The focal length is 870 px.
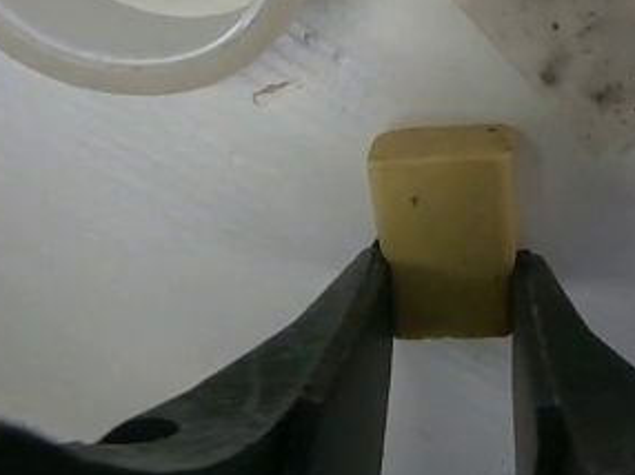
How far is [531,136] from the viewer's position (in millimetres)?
134

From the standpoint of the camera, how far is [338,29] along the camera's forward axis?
13.3 cm

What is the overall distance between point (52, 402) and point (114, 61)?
0.280ft

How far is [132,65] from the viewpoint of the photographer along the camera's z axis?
0.124m

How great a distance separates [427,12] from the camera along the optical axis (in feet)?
0.423

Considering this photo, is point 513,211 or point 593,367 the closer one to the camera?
point 593,367

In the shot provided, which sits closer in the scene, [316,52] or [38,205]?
[316,52]

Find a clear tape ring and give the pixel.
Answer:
(92, 45)

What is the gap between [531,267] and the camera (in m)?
0.131

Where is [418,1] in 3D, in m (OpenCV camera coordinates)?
(0.015, -0.035, 0.128)

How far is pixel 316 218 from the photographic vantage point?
0.151 m

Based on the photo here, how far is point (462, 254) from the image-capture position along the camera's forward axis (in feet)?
0.435

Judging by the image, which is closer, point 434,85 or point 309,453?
point 309,453

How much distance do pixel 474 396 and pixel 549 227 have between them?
38 millimetres

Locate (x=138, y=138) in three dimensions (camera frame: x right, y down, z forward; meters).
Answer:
(-0.029, -0.017, 0.150)

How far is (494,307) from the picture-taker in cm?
13.6

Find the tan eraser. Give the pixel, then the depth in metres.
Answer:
[449, 203], 0.129 metres

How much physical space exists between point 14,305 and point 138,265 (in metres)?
0.027
